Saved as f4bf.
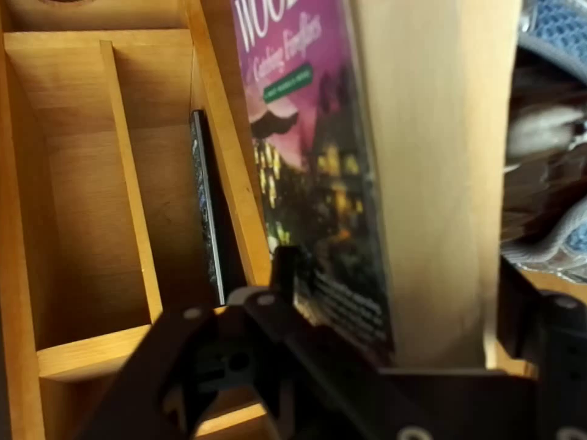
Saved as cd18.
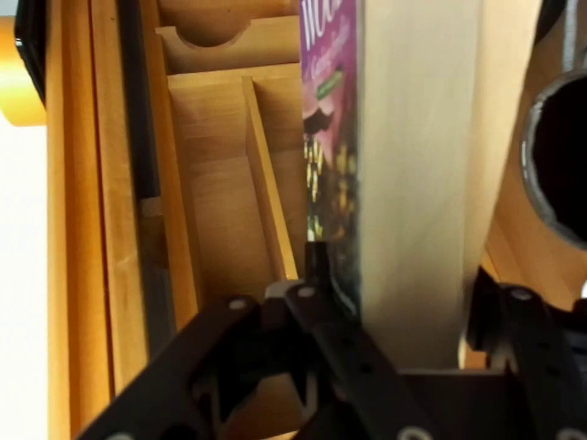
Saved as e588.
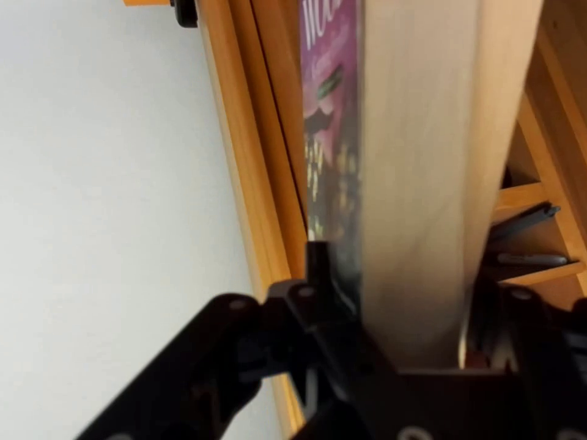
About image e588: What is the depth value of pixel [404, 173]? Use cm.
about 10.8 cm
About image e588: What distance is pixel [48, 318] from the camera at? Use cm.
about 54.3 cm
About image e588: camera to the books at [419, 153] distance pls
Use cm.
about 10.7 cm
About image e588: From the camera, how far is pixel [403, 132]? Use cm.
about 10.5 cm
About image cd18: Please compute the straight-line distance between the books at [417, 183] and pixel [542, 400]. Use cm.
about 5.3 cm
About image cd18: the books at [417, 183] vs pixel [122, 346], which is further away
pixel [122, 346]
